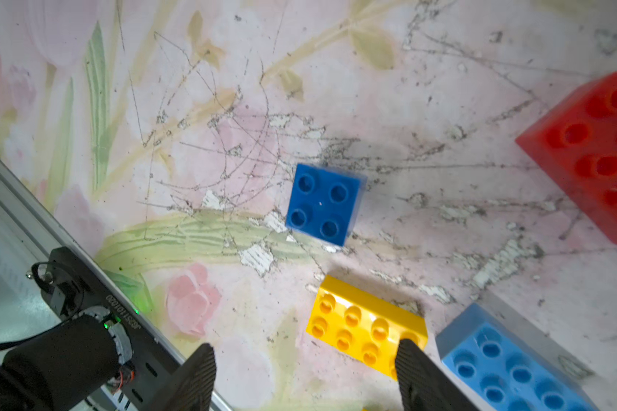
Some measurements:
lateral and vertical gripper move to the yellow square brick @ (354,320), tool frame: Right by 2.9 centimetres, then down by 2.7 centimetres.
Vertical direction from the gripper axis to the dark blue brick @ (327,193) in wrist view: Up.
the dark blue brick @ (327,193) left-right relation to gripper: Right.
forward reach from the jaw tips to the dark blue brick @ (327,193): 4.6 centimetres.
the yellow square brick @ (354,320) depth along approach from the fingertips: 4.0 centimetres.
